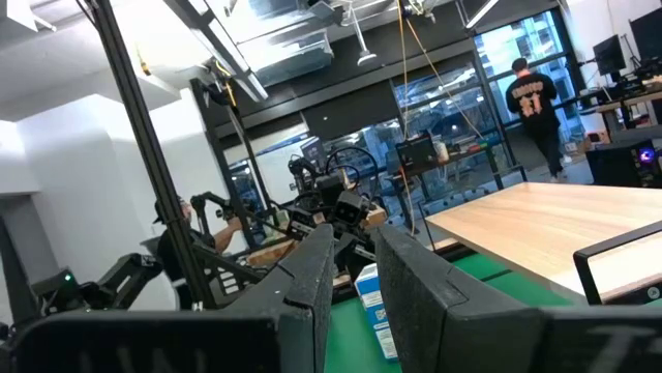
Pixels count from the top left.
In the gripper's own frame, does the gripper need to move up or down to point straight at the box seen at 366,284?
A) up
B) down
B
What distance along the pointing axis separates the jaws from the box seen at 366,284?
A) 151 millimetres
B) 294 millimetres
B
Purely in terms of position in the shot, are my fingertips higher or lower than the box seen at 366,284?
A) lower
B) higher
B
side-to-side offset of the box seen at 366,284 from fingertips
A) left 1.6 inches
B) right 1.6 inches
B
